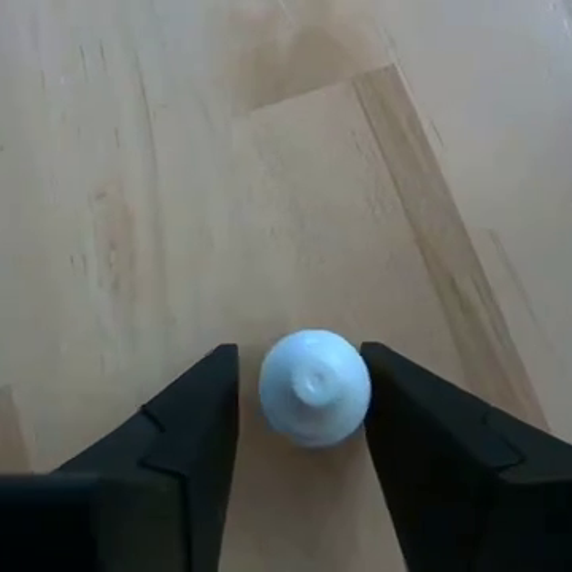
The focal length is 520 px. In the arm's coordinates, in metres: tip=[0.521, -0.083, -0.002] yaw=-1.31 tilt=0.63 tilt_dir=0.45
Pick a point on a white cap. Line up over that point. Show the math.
White cap: at (315, 386)
Going straight down, the gripper lands at: (310, 373)
Error right in the image ≈ 0.002 m
Error up in the image ≈ -0.005 m
Image right, in the arm's axes = (cos(yaw), sin(yaw)) = (cos(-1.31), sin(-1.31)) = (0.258, -0.966)
Image up, in the arm's axes = (-sin(yaw), cos(yaw)) = (0.966, 0.258)
Move = error right × image right + error up × image up = 0.002 × (0.258, -0.966) + (-0.005) × (0.966, 0.258) = (-0.004, -0.003) m
Goal = tip + move = (0.521, -0.083) + (-0.004, -0.003) = (0.517, -0.086) m
Length of the move = √((-0.004)² + (-0.003)²) = 0.005 m
Lined up before the move (within 0.02 m)? 0.005 < 0.02, so yes
